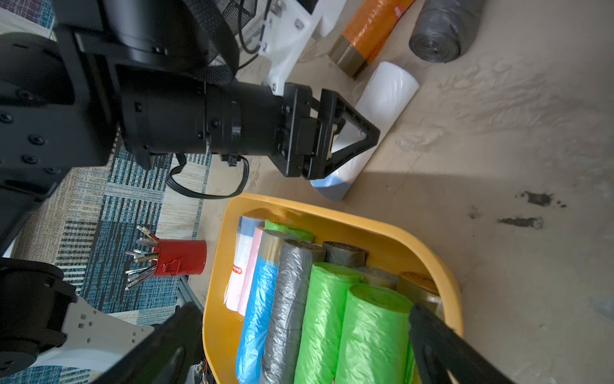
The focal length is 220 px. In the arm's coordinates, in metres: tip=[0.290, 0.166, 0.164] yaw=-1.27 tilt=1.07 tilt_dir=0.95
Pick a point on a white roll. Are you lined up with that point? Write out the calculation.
White roll: pixel (382, 100)
Where the gripper would land if it went straight down: (394, 296)
Gap right in the picture ≈ -0.005 m
Gap up in the picture ≈ 0.170 m
Picture right, in the arm's axes = (cos(yaw), sin(yaw)) = (cos(-1.27), sin(-1.27)) = (0.296, -0.955)
Picture up, in the arm's axes = (-sin(yaw), cos(yaw)) = (0.955, 0.296)
Move = gap right × picture right + gap up × picture up = -0.005 × (0.296, -0.955) + 0.170 × (0.955, 0.296) = (0.161, 0.055) m
Goal = tip + move = (0.290, 0.166) + (0.161, 0.055) = (0.451, 0.221) m
Length of the move = √(0.161² + 0.055²) = 0.170 m
Lined up (within 0.02 m)? 0.170 ≥ 0.02, so no
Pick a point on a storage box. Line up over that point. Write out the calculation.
Storage box: pixel (332, 216)
Where the gripper would land if it went straight down: (394, 296)
Gap right in the picture ≈ -0.048 m
Gap up in the picture ≈ 0.058 m
Picture right, in the arm's axes = (cos(yaw), sin(yaw)) = (cos(-1.27), sin(-1.27)) = (0.296, -0.955)
Picture up, in the arm's axes = (-sin(yaw), cos(yaw)) = (0.955, 0.296)
Move = gap right × picture right + gap up × picture up = -0.048 × (0.296, -0.955) + 0.058 × (0.955, 0.296) = (0.041, 0.063) m
Goal = tip + move = (0.290, 0.166) + (0.041, 0.063) = (0.331, 0.229) m
Length of the move = √(0.041² + 0.063²) = 0.075 m
Lined up to begin with (within 0.02 m)? 0.075 ≥ 0.02, so no
